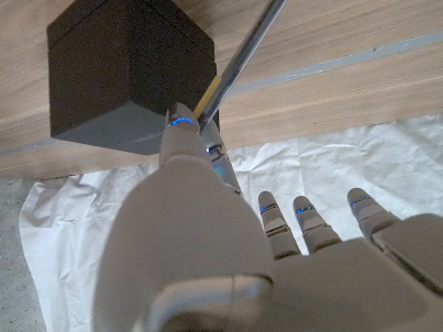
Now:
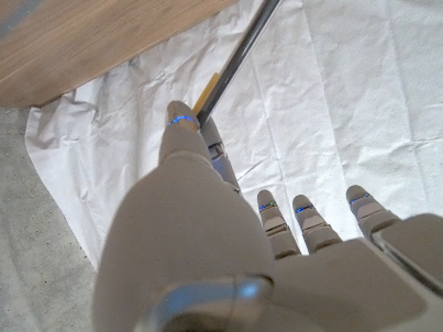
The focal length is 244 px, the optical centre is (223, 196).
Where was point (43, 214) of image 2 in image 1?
[15, 289]
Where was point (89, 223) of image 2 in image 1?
[62, 306]
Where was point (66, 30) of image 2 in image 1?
[88, 149]
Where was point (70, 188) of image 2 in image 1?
[52, 266]
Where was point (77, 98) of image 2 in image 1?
[82, 181]
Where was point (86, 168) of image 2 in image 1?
[73, 249]
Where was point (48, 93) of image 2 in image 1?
[57, 173]
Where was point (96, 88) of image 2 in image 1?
[103, 175]
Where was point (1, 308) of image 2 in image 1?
out of view
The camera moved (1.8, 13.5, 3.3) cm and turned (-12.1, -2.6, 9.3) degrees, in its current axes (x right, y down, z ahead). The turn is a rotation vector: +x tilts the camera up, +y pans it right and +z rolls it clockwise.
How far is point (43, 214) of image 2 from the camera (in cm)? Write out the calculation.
Match in image 1: (15, 289)
Lens distortion: small, but non-square pixels can throw off triangulation
Depth by eye: about 76.9 cm
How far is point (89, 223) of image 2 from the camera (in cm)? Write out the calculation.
Match in image 1: (62, 306)
Lens distortion: small, but non-square pixels can throw off triangulation
Depth by eye: about 80.0 cm
